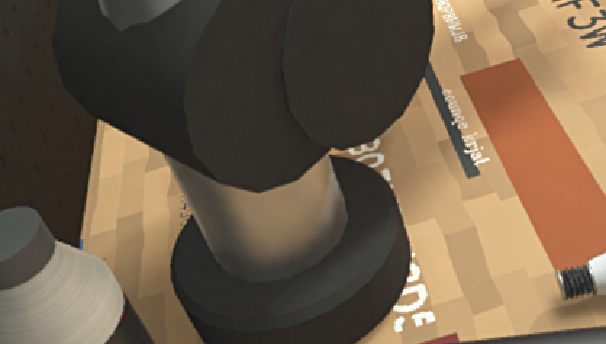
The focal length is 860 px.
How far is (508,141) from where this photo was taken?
1.525 ft

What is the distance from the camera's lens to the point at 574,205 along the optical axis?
417 mm

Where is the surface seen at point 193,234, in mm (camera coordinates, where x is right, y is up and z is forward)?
(-54, -31, 428)

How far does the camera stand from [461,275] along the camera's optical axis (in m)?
0.41

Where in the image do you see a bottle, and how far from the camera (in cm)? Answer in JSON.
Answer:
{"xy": [70, 340], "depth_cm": 32.4}

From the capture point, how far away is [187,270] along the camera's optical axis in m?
0.41

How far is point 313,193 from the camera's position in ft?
1.22

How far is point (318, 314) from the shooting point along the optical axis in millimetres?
371

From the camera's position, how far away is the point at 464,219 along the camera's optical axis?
1.414 ft

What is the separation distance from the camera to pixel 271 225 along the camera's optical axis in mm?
368
